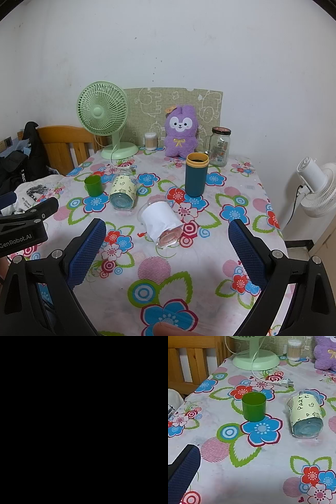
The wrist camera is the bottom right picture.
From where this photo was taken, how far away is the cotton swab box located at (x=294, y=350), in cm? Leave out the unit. 65.2
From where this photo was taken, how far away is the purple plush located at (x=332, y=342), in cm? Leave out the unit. 56.0
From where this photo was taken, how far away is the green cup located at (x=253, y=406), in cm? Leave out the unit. 35.2
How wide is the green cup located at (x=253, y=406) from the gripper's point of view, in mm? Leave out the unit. 48
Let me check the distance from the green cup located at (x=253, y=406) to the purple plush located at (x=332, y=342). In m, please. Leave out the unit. 0.386
